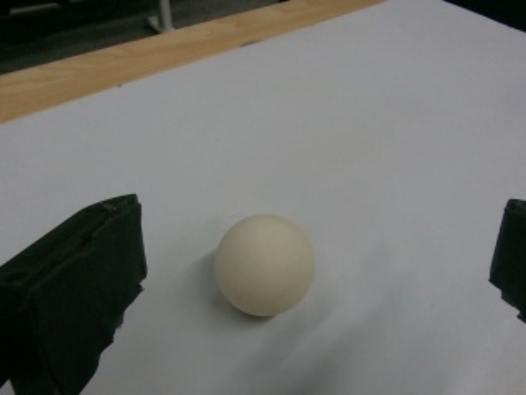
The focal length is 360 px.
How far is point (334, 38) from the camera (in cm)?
34.2
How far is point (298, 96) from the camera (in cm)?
26.6
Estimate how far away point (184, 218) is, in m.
0.179
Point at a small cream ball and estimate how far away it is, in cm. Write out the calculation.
Pixel: (265, 265)
Endpoints: (241, 311), (287, 220)
Apparent size = sqrt((287 - 241)^2 + (311 - 220)^2) = 102 px
Real size: about 3.8 cm
Depth = focal length * real size / apparent size = 360 * 3.8 / 102 = 13.4 cm
